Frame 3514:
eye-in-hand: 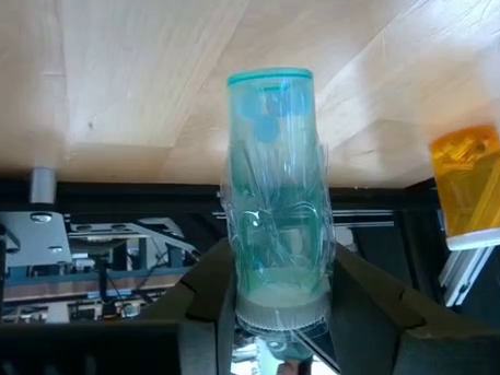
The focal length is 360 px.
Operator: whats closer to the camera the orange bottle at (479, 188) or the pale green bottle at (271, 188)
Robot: Comparing the orange bottle at (479, 188) with the pale green bottle at (271, 188), the nearer to the camera is the pale green bottle.
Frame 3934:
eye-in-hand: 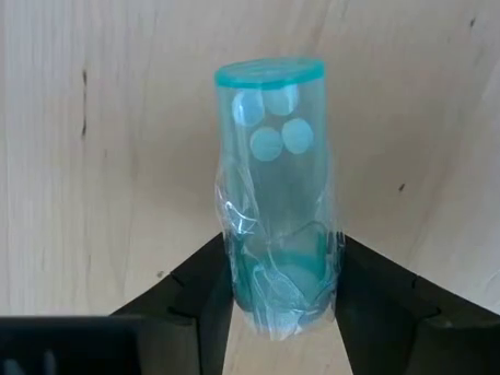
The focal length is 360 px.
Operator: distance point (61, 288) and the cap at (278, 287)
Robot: As the crow flies, point (61, 288) to the cap at (278, 287) is 0.09 meters.
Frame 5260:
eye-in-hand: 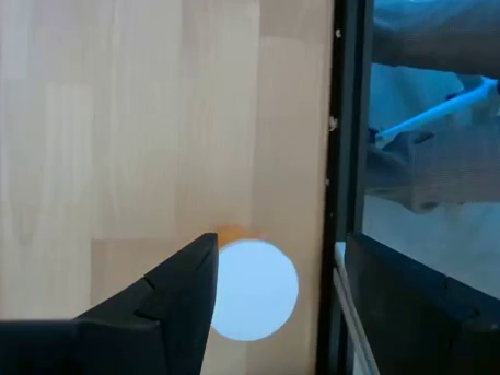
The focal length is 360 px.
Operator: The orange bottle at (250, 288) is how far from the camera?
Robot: The distance from the camera to the orange bottle at (250, 288) comes out to 0.15 meters.
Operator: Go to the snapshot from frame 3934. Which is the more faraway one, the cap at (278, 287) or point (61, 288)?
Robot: Between the cap at (278, 287) and point (61, 288), the greater distance from the camera belongs to point (61, 288).
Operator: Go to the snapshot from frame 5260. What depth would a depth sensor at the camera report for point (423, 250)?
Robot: Point (423, 250) lies at roughly 1.13 meters from the camera.
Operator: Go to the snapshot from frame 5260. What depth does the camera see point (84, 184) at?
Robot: The distance from the camera to point (84, 184) comes out to 0.20 meters.
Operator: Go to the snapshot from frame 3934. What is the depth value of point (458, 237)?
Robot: The distance from the camera to point (458, 237) is 0.11 meters.
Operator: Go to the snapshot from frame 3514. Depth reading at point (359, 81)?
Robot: Seen from the camera, point (359, 81) lies at a depth of 0.14 meters.
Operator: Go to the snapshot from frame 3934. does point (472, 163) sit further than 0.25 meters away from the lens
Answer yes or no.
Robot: no
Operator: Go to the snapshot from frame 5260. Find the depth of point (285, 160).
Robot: The depth of point (285, 160) is 0.22 meters.
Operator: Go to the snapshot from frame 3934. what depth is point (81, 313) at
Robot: The camera sees point (81, 313) at a depth of 0.14 meters.
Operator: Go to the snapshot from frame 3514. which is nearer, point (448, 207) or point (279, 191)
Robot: Of point (448, 207) and point (279, 191), the one in front from the camera's view is point (279, 191).
